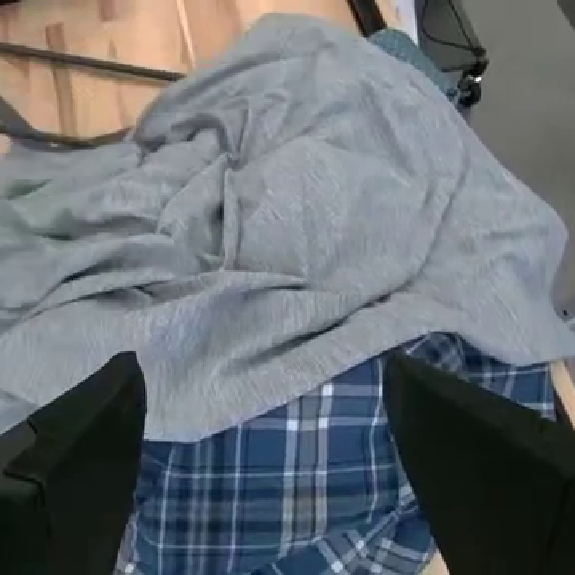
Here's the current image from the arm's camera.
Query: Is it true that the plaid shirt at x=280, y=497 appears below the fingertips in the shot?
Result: yes
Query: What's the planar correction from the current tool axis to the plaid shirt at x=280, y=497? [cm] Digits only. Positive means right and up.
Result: [2.1, -14.1]
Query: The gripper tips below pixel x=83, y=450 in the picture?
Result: no
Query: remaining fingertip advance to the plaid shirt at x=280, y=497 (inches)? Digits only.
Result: 4.7
